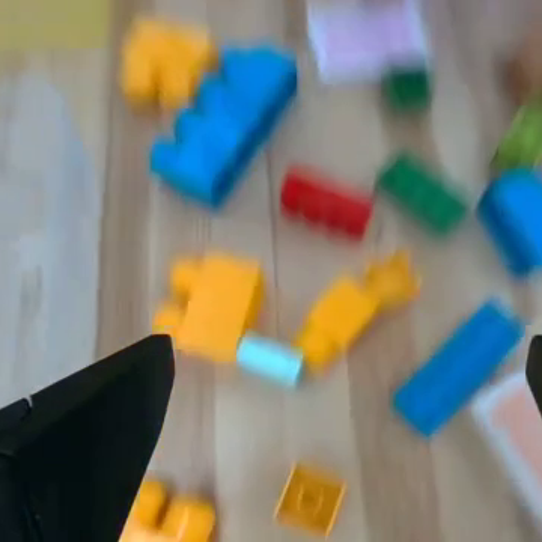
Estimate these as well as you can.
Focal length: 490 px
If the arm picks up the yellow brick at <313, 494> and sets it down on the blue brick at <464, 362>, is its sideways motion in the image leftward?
no

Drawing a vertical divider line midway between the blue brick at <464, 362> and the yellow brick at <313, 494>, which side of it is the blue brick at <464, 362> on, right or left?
right

